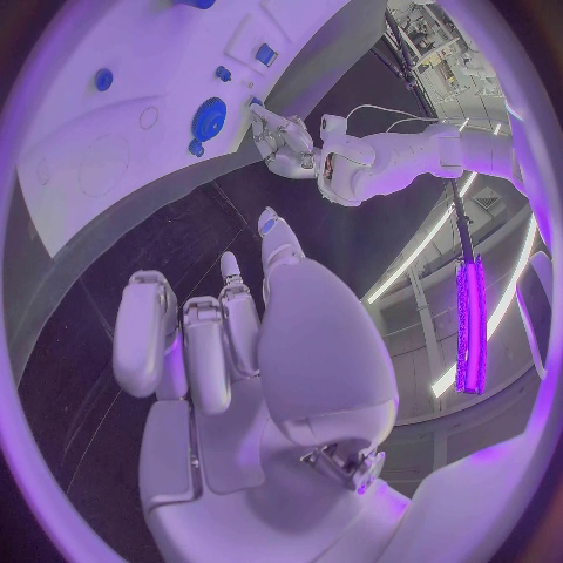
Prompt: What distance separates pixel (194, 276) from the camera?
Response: around 28.3 in

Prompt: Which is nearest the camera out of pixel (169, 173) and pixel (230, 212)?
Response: pixel (169, 173)

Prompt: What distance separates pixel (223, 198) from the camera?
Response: around 34.7 in

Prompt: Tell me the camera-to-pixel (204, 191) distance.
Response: around 30.9 in

